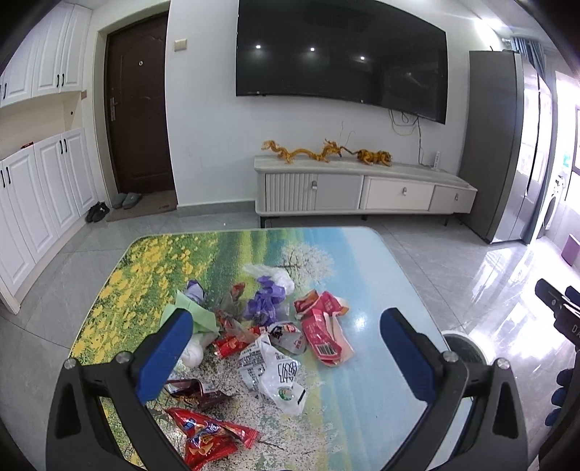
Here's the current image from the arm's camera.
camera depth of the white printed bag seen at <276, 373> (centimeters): 18.9
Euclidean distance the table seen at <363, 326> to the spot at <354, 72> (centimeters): 146.3
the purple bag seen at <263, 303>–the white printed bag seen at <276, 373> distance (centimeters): 9.9
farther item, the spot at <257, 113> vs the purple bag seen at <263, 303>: spot at <257, 113>
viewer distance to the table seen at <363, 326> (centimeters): 28.7
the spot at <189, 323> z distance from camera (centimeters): 9.7
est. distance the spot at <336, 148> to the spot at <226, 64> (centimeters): 90.4
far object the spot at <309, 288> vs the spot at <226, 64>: spot at <226, 64>
